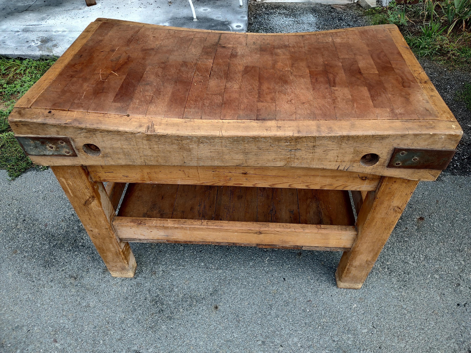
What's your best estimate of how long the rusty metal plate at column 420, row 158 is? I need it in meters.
0.17 m
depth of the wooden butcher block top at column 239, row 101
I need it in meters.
1.27 m
